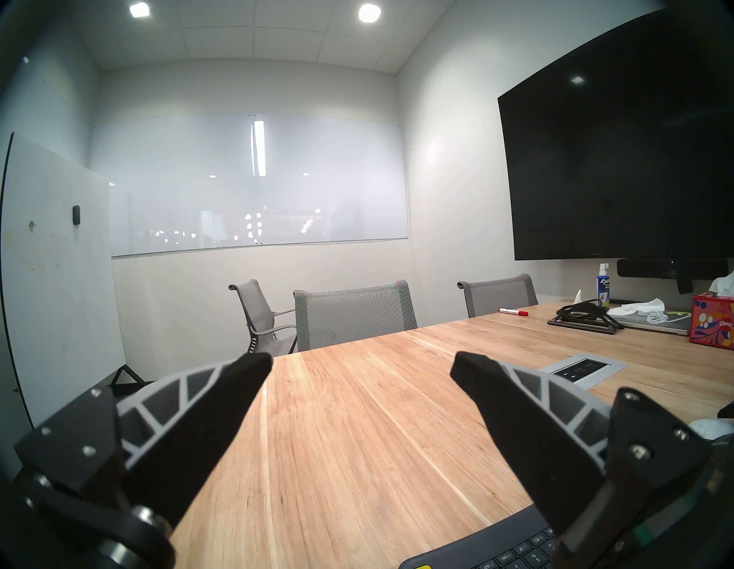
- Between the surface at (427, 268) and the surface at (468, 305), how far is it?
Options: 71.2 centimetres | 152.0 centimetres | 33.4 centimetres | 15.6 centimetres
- 152.0 centimetres
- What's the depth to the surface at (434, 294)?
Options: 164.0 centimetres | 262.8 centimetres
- 262.8 centimetres
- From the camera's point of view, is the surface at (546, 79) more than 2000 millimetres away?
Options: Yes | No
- No
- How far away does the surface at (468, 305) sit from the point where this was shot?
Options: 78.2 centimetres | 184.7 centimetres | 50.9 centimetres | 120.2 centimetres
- 120.2 centimetres
